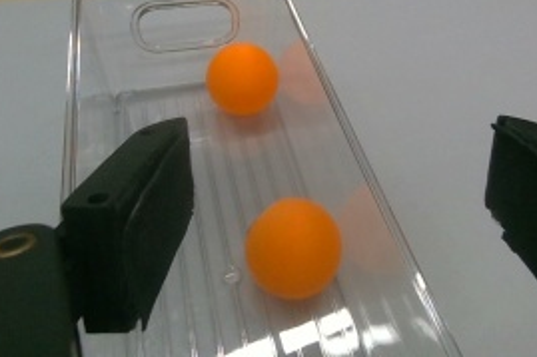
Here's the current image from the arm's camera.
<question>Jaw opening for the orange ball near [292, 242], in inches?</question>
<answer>1.5 in</answer>
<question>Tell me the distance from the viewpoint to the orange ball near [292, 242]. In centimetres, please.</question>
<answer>16.7 cm</answer>
